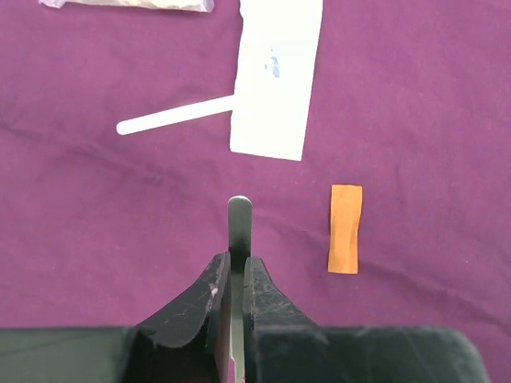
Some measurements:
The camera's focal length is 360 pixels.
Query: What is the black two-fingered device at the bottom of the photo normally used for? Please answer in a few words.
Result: Grasping and holding objects
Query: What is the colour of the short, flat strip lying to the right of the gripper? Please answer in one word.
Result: Orange
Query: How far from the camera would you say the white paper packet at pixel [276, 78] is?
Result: It's 23.8 cm away.
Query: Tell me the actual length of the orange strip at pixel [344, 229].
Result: About 6.1 cm.
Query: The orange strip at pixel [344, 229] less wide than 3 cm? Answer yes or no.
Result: Yes.
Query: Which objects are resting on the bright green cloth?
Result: The cloth is purple, not green.
